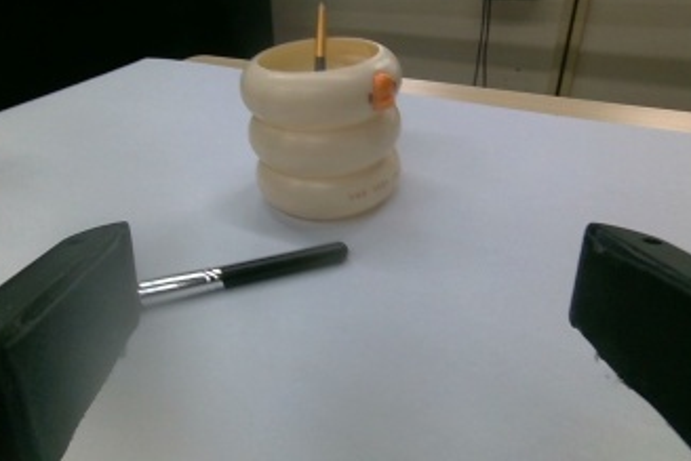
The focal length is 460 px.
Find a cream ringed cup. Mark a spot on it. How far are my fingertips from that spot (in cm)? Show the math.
Where the fingertips would meet: pixel (349, 242), depth ≈ 11.2 cm
Cream ringed cup: pixel (325, 131), depth ≈ 27.2 cm
Ahead = object depth - fingertip depth = 27.2 - 11.2 = 16.0 cm
Right of the fingertips ≈ -0.1 cm
Down from the fingertips ≈ -5.4 cm
Straight-line distance = sqrt(ahead^2 + right^2 + down^2) = sqrt(16.0^2 + (-0.1)^2 + (-5.4)^2) = 16.9 cm
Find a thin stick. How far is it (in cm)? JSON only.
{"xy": [321, 36], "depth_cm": 31.9}
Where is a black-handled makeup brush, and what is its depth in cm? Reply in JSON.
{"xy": [241, 272], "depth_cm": 26.1}
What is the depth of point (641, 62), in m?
1.283
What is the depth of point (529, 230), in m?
0.282
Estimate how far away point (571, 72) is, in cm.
139.5
